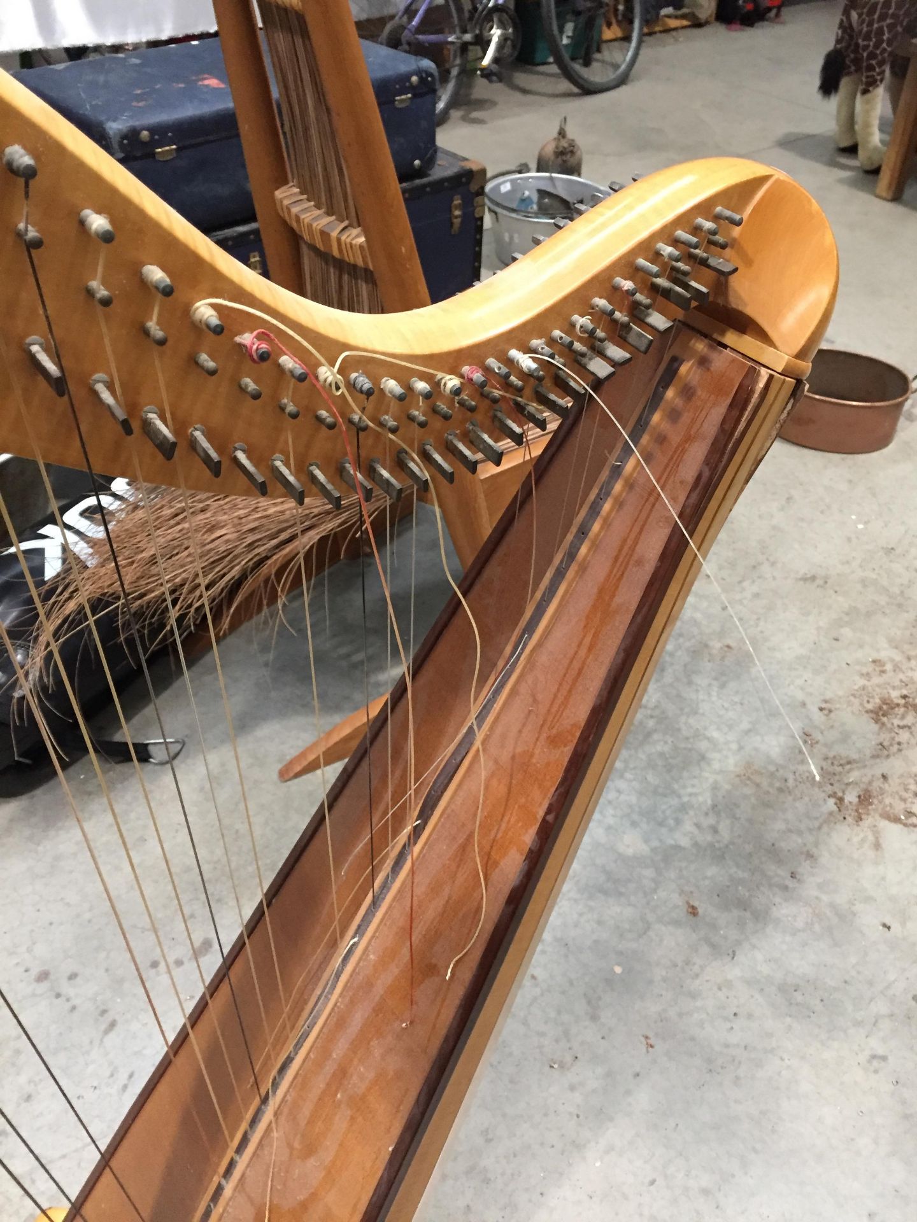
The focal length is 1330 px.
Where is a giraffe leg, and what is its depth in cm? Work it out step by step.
Position in the image: (870, 130)
Opposite edges: (870, 91), (870, 172)
Apparent size = 172 - 91 = 81 px
True size ≈ 19.8 cm
Depth = focal length × true size / apparent size = 1330 × 19.8 / 81 = 325.1 cm
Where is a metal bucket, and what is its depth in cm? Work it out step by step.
Position in the image: (532, 215)
Opposite edges: (491, 226), (596, 182)
Apparent size = √((596 - 491)² + (226 - 182)²) = 114 px
True size ≈ 22.9 cm
Depth = focal length × true size / apparent size = 1330 × 22.9 / 114 = 267.2 cm
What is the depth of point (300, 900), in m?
1.266
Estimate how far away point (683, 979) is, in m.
1.574
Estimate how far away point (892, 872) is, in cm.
167.4
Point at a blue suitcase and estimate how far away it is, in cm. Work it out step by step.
Position in the image: (200, 119)
Opposite edges: (14, 75), (435, 126)
Apparent size = √((435 - 14)² + (126 - 75)²) = 424 px
True size ≈ 59.6 cm
Depth = focal length × true size / apparent size = 1330 × 59.6 / 424 = 187.0 cm
